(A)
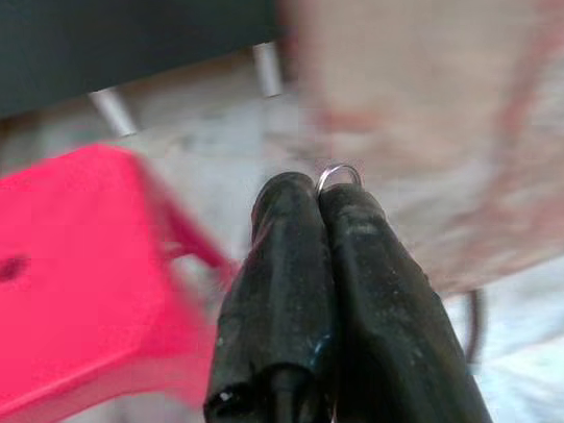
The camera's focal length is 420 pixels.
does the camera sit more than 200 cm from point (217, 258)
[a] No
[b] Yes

[a] No

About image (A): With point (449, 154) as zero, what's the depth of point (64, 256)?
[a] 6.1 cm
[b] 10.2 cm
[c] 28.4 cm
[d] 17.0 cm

[b] 10.2 cm

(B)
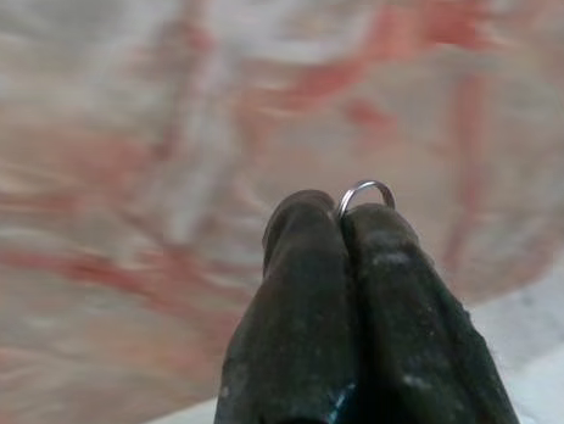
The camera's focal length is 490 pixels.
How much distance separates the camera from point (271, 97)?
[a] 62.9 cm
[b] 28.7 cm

[b] 28.7 cm

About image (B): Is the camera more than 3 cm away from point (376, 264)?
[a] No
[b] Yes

[b] Yes

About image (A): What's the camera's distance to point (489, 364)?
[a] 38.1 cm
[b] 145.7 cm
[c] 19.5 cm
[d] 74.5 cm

[d] 74.5 cm

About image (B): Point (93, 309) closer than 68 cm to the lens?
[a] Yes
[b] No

[a] Yes

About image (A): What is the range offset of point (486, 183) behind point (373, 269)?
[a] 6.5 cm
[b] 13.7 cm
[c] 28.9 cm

[c] 28.9 cm

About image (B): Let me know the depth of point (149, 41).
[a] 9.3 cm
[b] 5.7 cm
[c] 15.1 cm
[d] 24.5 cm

[d] 24.5 cm

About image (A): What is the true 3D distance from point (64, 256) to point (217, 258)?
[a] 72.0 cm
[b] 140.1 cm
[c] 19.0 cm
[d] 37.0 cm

[d] 37.0 cm

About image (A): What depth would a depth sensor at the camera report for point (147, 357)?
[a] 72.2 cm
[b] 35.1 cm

[b] 35.1 cm

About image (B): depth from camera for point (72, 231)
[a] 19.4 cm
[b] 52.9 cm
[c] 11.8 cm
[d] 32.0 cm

[d] 32.0 cm

